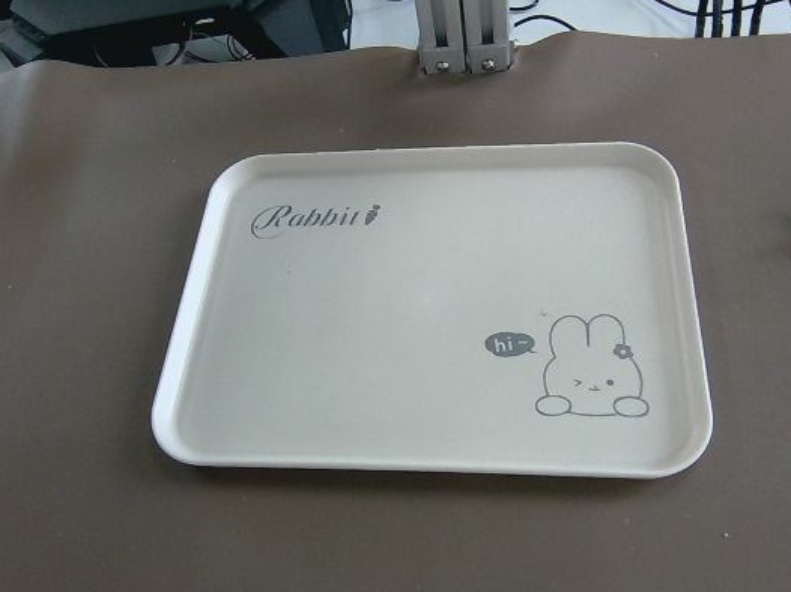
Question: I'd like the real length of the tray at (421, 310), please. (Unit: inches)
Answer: approximately 12.1 in

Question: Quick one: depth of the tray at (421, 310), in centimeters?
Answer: approximately 42.3 cm

